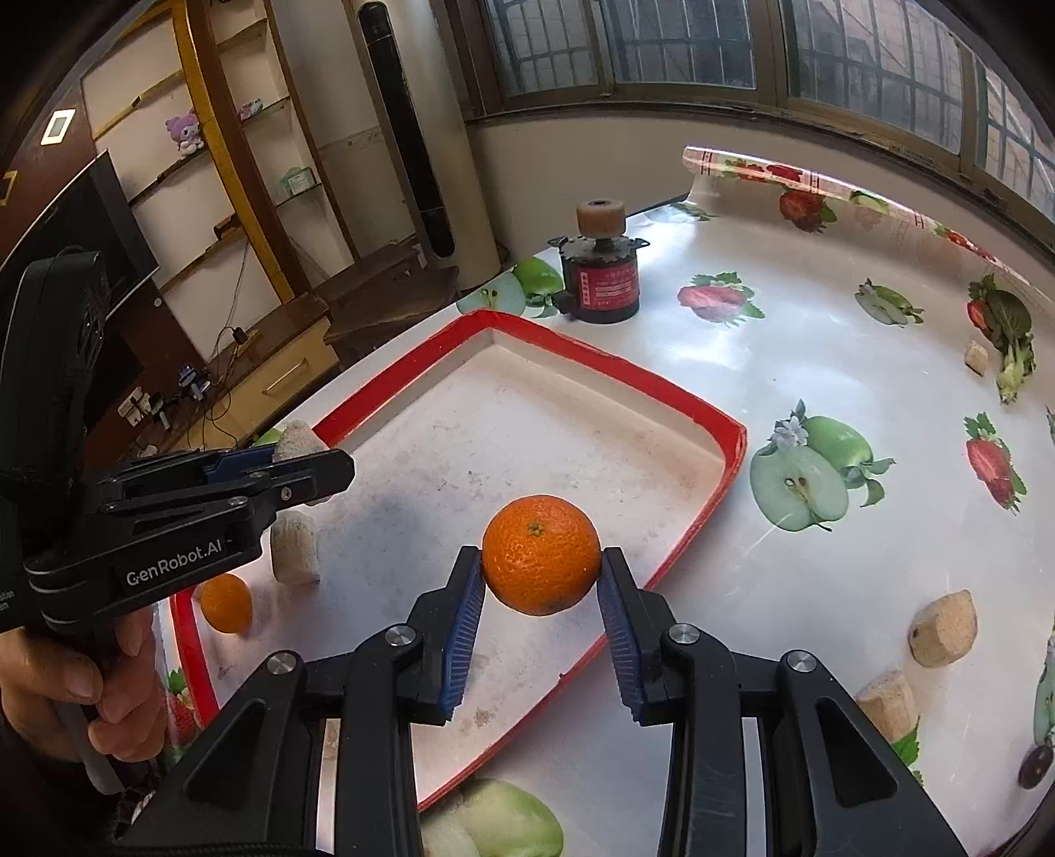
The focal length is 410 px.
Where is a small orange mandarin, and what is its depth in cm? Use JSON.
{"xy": [540, 546], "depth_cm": 11.0}
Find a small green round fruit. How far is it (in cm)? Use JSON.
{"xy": [833, 438], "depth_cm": 19.5}
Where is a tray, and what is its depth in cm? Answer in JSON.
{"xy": [500, 409], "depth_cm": 25.1}
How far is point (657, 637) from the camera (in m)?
0.077
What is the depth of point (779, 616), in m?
0.146
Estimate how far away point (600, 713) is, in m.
0.138
